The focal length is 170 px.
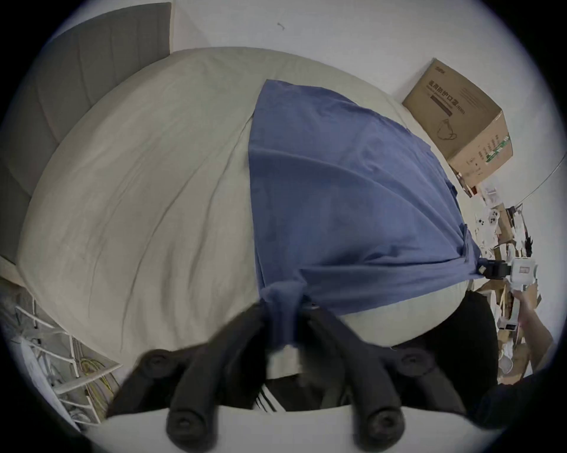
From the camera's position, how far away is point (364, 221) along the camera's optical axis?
189 millimetres

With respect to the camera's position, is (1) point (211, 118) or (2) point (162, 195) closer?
(2) point (162, 195)

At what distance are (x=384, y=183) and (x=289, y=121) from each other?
0.183m

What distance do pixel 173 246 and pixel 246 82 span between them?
38.0 centimetres

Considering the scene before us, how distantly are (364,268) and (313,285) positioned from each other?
0.063 m

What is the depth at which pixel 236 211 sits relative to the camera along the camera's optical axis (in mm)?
155

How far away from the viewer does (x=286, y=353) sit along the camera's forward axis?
119 mm

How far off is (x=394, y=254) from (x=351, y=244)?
0.232 ft

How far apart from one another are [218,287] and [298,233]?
0.090m

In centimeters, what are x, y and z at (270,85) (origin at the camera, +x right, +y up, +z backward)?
(-3.2, 32.9, -29.6)

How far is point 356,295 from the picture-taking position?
0.157m

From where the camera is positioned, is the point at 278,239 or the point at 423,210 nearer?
the point at 278,239

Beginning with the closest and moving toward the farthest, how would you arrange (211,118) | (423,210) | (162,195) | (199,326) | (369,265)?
(199,326), (162,195), (369,265), (211,118), (423,210)

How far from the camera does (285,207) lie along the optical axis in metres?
0.173

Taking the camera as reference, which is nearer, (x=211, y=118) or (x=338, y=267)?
(x=338, y=267)

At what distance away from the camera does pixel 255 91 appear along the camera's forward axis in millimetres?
266

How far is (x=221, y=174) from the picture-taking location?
0.168 meters

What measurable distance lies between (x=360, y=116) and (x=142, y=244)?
1.490 ft

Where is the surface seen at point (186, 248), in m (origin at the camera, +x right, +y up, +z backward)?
(-0.083, -0.018, -0.129)

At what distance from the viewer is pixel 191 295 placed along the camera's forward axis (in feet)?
0.377

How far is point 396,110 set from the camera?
0.556 meters

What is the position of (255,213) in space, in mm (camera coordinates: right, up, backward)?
(-27, 14, -161)

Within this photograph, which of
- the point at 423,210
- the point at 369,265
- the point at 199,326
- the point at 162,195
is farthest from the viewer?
the point at 423,210
